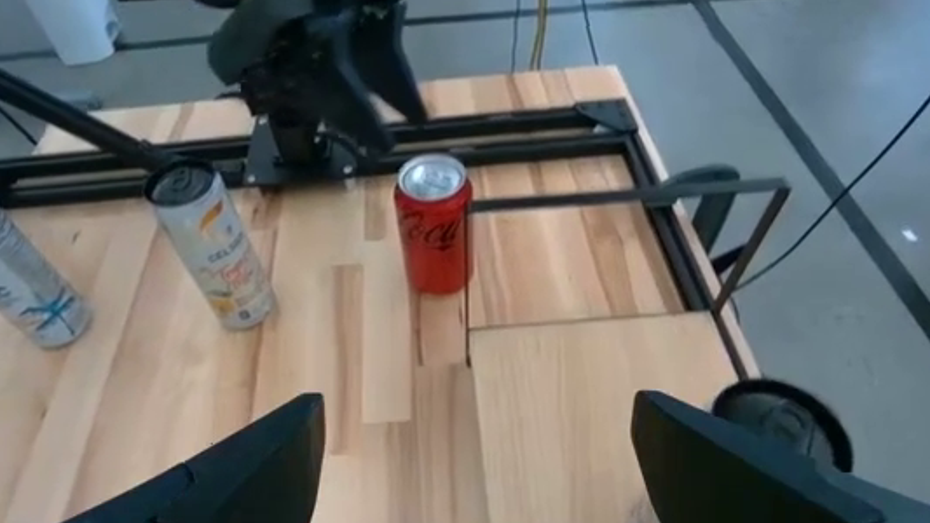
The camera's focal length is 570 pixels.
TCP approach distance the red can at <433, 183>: 36.8 cm
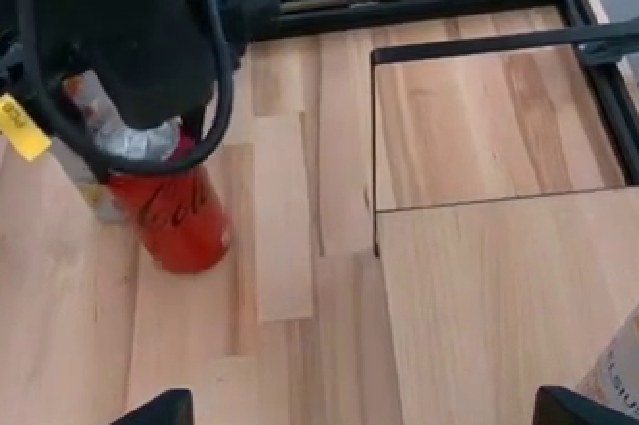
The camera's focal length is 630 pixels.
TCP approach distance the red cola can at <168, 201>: 31.2 cm
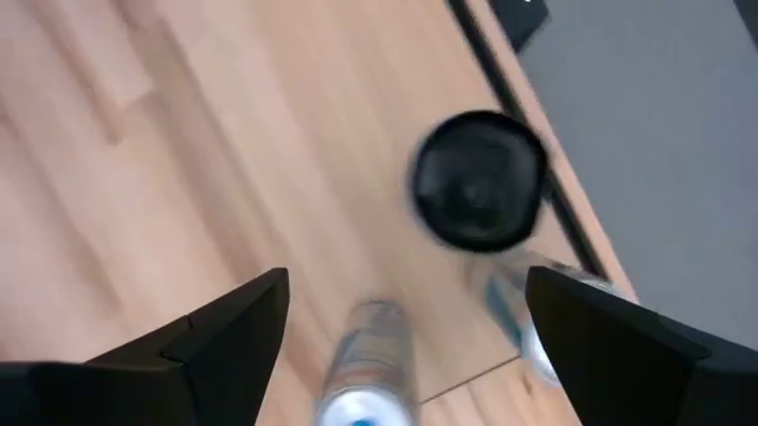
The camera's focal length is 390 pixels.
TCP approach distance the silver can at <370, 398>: 4.0 cm
